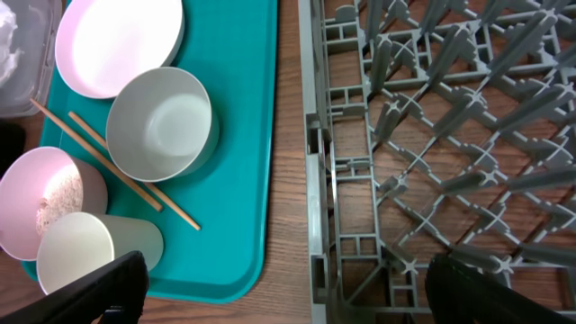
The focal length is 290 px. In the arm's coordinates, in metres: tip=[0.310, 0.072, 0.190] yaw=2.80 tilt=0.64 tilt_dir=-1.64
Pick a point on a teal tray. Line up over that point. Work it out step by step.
Teal tray: at (243, 180)
Going straight down, the gripper lands at: (315, 241)
Gap right in the image ≈ -0.086 m
Gap up in the image ≈ 0.052 m
Image right, in the arm's axes = (cos(yaw), sin(yaw)) = (cos(2.80), sin(2.80)) = (-0.942, 0.335)
Image up, in the arm's axes = (-sin(yaw), cos(yaw)) = (-0.335, -0.942)
Move = gap right * image right + gap up * image up = -0.086 * (-0.942, 0.335) + 0.052 * (-0.335, -0.942) = (0.064, -0.078) m
Goal = tip + move = (0.310, 0.072) + (0.064, -0.078) = (0.374, -0.006) m
Length of the move = sqrt(0.064^2 + (-0.078)^2) = 0.101 m
Lined up before moving (within 0.02 m)? 0.101 >= 0.02, so no
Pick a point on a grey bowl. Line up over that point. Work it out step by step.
Grey bowl: at (162, 121)
Going straight down, the gripper lands at: (315, 241)
Gap right in the image ≈ -0.186 m
Gap up in the image ≈ 0.122 m
Image right, in the arm's axes = (cos(yaw), sin(yaw)) = (cos(2.80), sin(2.80)) = (-0.942, 0.335)
Image up, in the arm's axes = (-sin(yaw), cos(yaw)) = (-0.335, -0.942)
Move = gap right * image right + gap up * image up = -0.186 * (-0.942, 0.335) + 0.122 * (-0.335, -0.942) = (0.134, -0.177) m
Goal = tip + move = (0.310, 0.072) + (0.134, -0.177) = (0.444, -0.105) m
Length of the move = sqrt(0.134^2 + (-0.177)^2) = 0.222 m
Lined up before moving (within 0.02 m)? 0.222 >= 0.02, so no
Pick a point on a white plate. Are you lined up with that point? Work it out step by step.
White plate: at (118, 40)
Going straight down, the gripper lands at: (315, 241)
Gap right in the image ≈ -0.267 m
Gap up in the image ≈ 0.240 m
Image right, in the arm's axes = (cos(yaw), sin(yaw)) = (cos(2.80), sin(2.80)) = (-0.942, 0.335)
Image up, in the arm's axes = (-sin(yaw), cos(yaw)) = (-0.335, -0.942)
Move = gap right * image right + gap up * image up = -0.267 * (-0.942, 0.335) + 0.240 * (-0.335, -0.942) = (0.171, -0.316) m
Goal = tip + move = (0.310, 0.072) + (0.171, -0.316) = (0.481, -0.244) m
Length of the move = sqrt(0.171^2 + (-0.316)^2) = 0.359 m
Lined up (within 0.02 m)? 0.359 >= 0.02, so no
